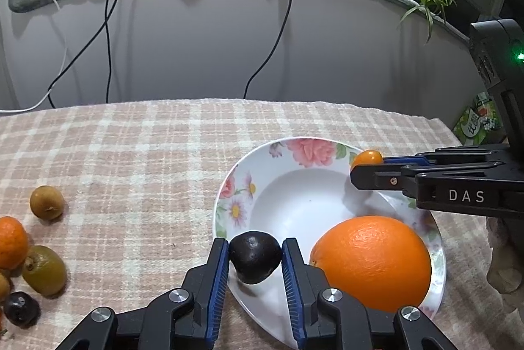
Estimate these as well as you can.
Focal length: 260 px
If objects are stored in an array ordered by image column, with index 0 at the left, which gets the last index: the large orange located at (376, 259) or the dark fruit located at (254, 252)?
The large orange.

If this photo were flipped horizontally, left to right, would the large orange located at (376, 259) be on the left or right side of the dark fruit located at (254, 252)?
Left.

